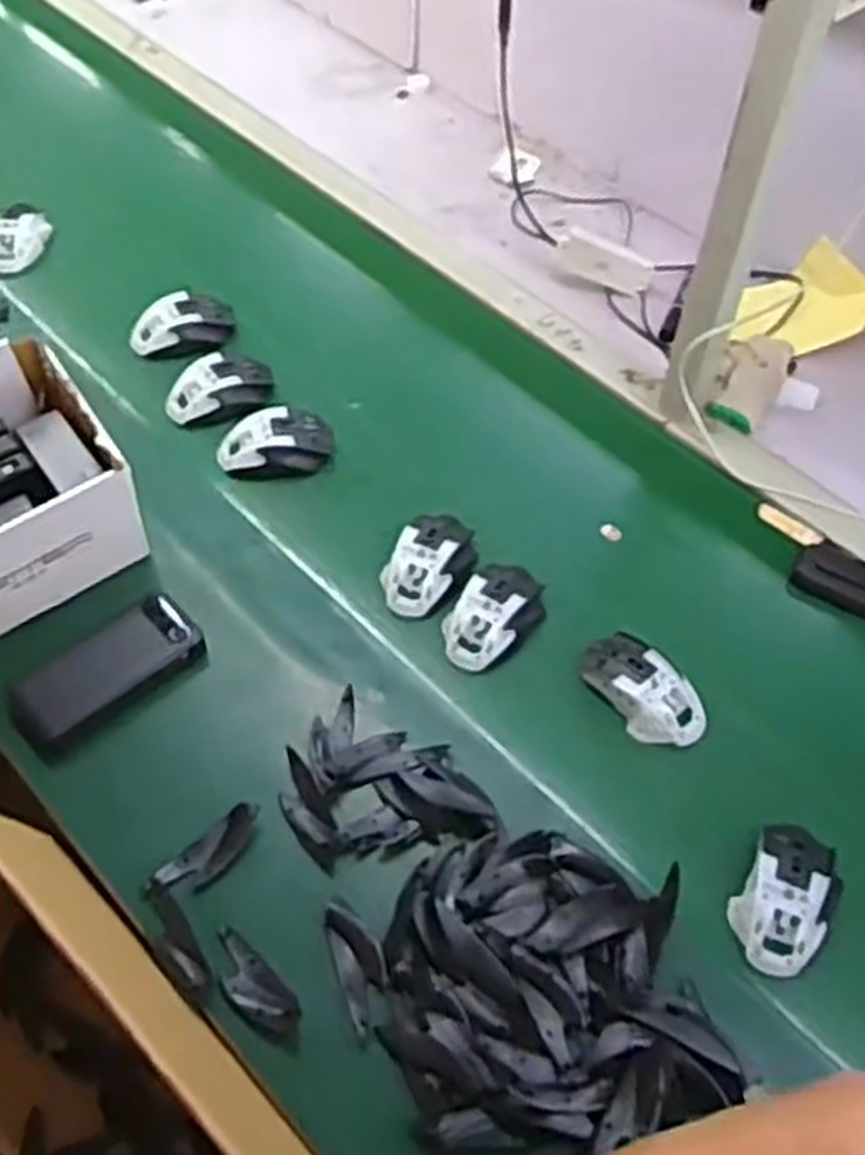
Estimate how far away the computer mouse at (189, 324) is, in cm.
118.5
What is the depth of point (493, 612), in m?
0.936
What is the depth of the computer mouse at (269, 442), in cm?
107.9
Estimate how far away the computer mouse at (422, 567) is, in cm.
99.3
